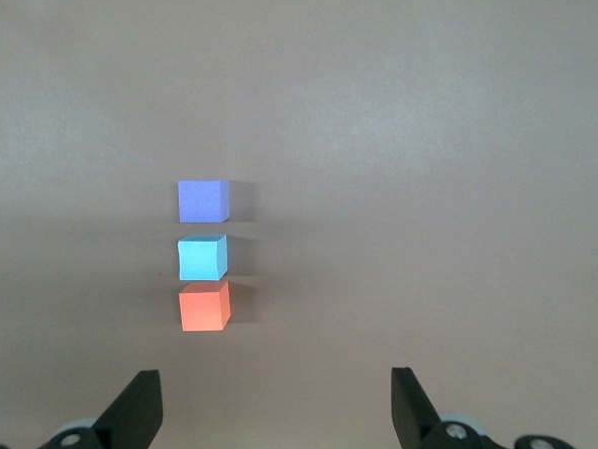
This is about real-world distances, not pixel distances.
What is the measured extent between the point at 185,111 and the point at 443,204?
1.390 ft

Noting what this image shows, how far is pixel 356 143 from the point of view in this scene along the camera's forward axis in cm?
59.7

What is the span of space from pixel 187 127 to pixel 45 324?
421mm

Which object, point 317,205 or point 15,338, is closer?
point 317,205

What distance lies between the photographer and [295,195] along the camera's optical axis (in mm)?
614

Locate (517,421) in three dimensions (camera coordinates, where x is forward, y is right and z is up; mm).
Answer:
(653, 375, -337)

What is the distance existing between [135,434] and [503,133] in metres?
0.618

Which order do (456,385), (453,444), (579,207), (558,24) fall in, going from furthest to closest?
1. (456,385)
2. (579,207)
3. (558,24)
4. (453,444)

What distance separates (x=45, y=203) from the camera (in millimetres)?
636

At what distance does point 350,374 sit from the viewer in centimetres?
65.5

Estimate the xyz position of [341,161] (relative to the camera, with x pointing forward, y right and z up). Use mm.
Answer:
(602, 66, 97)

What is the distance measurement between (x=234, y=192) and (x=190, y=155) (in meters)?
0.090

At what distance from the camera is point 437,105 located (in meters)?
0.583

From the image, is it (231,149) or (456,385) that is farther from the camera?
(456,385)

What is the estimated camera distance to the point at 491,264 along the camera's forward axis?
61.5 centimetres

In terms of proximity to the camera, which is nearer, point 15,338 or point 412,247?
point 412,247

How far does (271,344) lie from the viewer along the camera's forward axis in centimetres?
65.5

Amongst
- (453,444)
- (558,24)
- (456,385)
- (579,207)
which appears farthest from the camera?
(456,385)

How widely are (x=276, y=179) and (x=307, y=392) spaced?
367mm

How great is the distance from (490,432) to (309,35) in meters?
0.714

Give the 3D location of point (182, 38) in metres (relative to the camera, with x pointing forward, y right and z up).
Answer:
(0.587, -0.174, 0.277)

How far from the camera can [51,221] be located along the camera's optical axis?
0.641 m

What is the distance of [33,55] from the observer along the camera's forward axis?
1.973 feet
